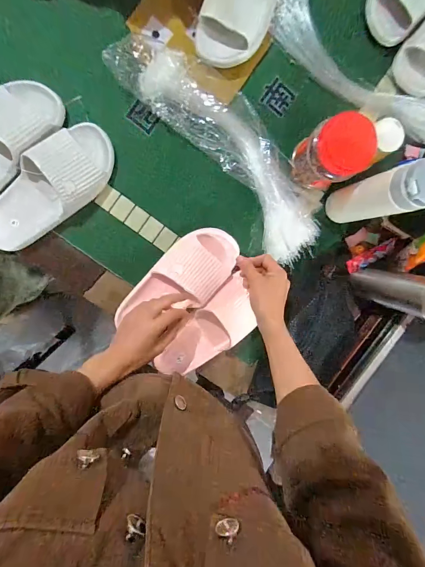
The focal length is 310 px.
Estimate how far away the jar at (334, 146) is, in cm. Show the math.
Edge pixels: (291, 171), (376, 131)
Real size: about 15.6 cm
Size in the image = sqrt((376 - 291)^2 + (171 - 131)^2) = 94 px
Depth = focal length * real size / size in the image = 310 * 15.6 / 94 = 51.4 cm
